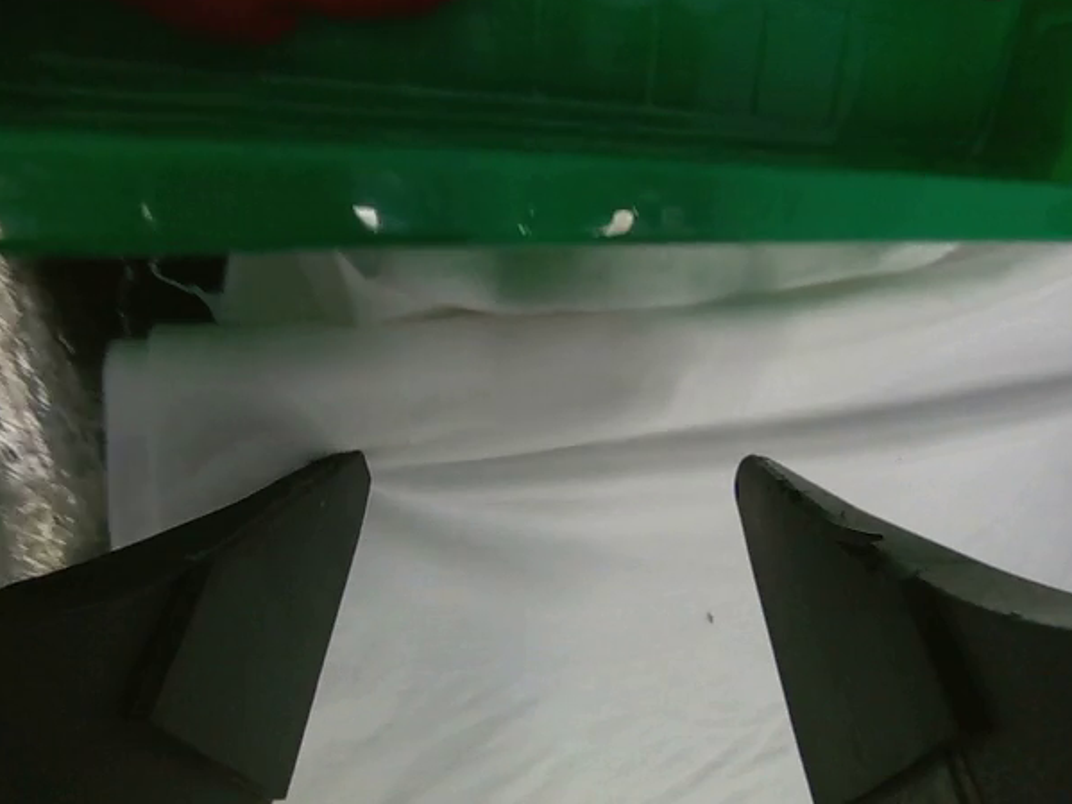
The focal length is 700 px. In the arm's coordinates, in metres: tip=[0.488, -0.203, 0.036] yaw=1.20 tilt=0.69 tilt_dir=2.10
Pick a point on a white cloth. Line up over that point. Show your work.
White cloth: pixel (550, 638)
Where the gripper would land: (506, 434)
Error right in the image: about 0.014 m
Error up in the image: about -0.066 m
Image right, in the arm's axes = (cos(yaw), sin(yaw)) = (cos(1.20), sin(1.20)) = (0.362, 0.932)
Image up, in the arm's axes = (-sin(yaw), cos(yaw)) = (-0.932, 0.362)
Move = error right * image right + error up * image up = 0.014 * (0.362, 0.932) + (-0.066) * (-0.932, 0.362) = (0.067, -0.011) m
Target = tip + move = (0.488, -0.203) + (0.067, -0.011) = (0.555, -0.214) m
Length of the move = sqrt(0.067^2 + (-0.011)^2) = 0.068 m
Lined up before moving (within 0.02 m)? 0.068 >= 0.02, so no
